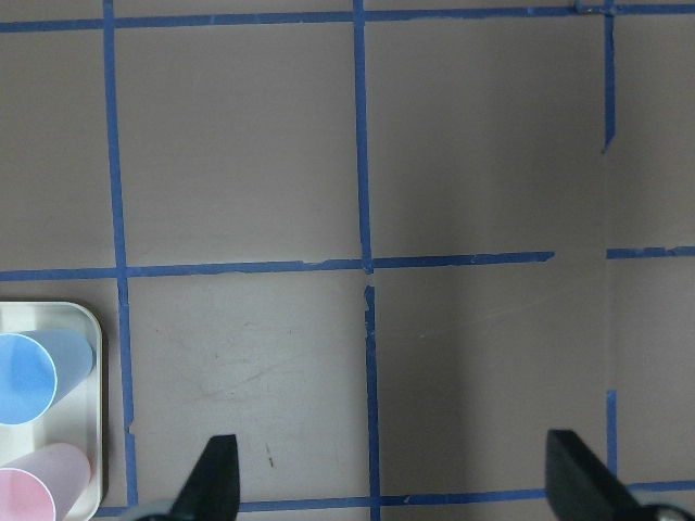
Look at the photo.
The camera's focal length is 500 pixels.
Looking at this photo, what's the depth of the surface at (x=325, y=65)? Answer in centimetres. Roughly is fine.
That's 48 cm.
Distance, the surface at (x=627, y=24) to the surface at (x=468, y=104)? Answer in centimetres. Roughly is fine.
Looks like 17 cm.
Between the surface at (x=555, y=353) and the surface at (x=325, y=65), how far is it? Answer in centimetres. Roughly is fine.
I get 36 cm.
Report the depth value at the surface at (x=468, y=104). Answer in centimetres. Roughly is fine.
49 cm or so.
